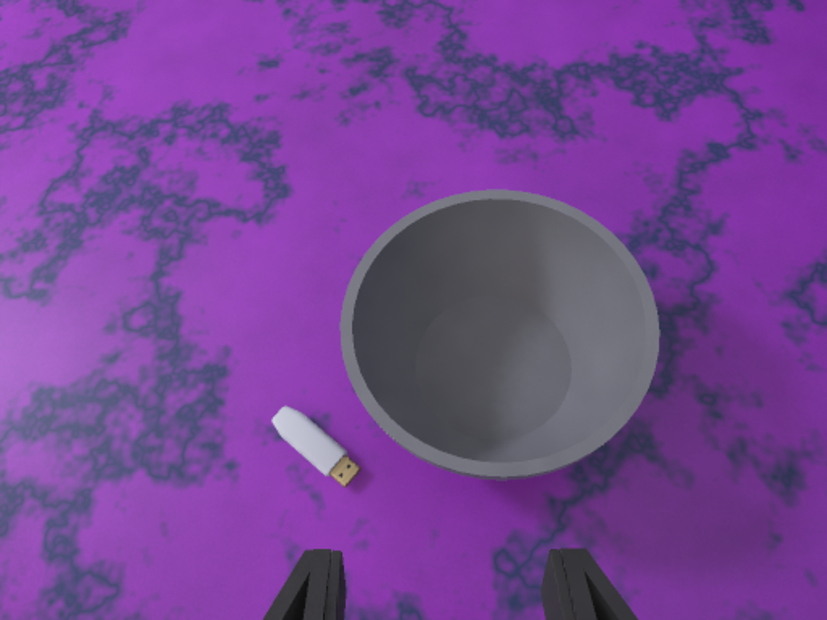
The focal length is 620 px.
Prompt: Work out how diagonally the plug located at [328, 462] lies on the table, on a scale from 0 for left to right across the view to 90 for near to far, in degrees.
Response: 40 deg

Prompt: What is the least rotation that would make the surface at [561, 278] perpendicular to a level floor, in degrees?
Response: 30 deg

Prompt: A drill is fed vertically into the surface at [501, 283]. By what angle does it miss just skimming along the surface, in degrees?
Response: 38 deg

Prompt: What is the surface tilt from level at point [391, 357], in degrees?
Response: 58 deg

